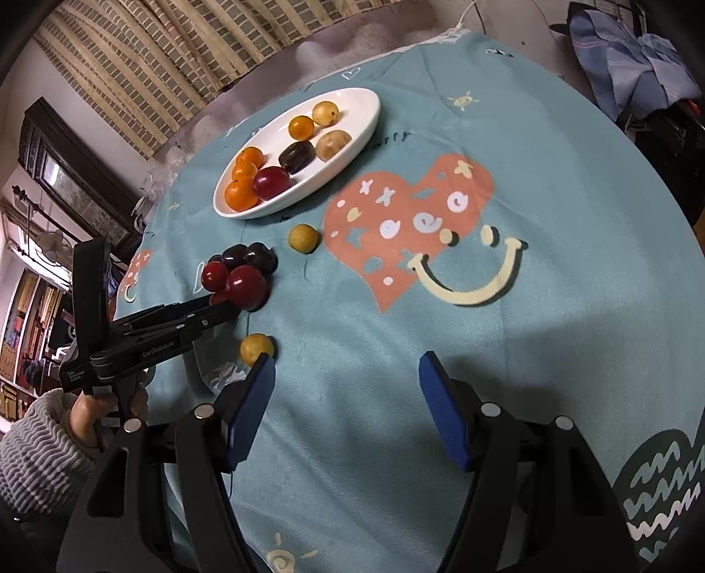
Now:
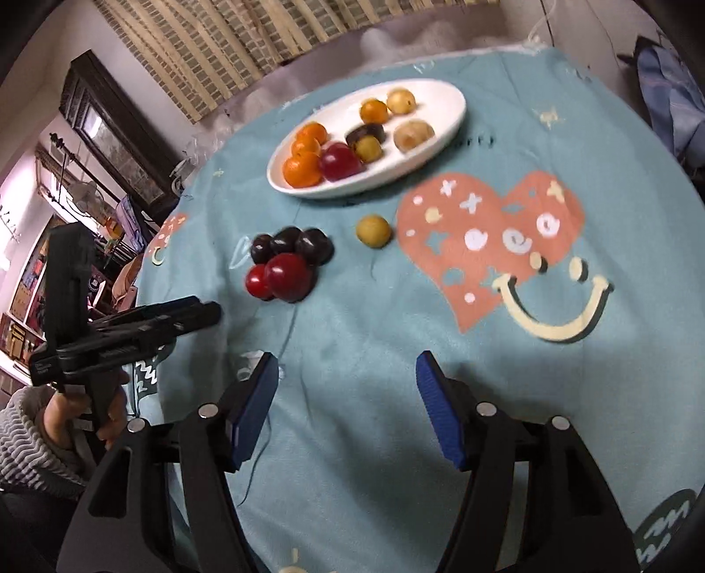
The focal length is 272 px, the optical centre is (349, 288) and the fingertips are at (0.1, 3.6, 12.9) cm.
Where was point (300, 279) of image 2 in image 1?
[257, 288]
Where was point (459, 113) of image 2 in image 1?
[373, 116]
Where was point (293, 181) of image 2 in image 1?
[235, 205]
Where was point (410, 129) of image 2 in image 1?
[329, 140]
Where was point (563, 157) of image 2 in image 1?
[473, 135]
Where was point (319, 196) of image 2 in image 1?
[257, 215]
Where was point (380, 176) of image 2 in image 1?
[305, 187]
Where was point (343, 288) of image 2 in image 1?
[284, 292]
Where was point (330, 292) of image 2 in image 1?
[275, 297]
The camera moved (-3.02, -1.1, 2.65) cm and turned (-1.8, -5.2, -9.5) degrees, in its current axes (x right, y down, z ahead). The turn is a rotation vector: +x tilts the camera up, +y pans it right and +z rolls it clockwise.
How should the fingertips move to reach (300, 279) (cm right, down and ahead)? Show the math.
In image 1: (257, 288)
Lens distortion: too large to triangulate
Estimated depth: about 20.3 cm
Right of the camera = (x - centre x) * depth / focal length = (300 - 349) * 20.3 / 272 = -3.7 cm
Down from the camera = (y - centre y) * depth / focal length = (279 - 288) * 20.3 / 272 = -0.7 cm
From the fingertips = (right, down, depth) - fingertips = (-3.7, -0.7, 20.3) - (0.1, 3.6, 12.9) = (-3.8, -4.3, 7.4) cm
Between the fingers? no
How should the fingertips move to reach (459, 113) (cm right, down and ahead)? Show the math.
In image 1: (373, 116)
Lens distortion: too large to triangulate
Estimated depth: about 20.5 cm
Right of the camera: about 10.5 cm
Down from the camera: about -16.7 cm
From the fingertips = (right, down, depth) - fingertips = (10.5, -16.7, 20.5) - (0.1, 3.6, 12.9) = (10.4, -20.3, 7.6) cm
Between the fingers? no
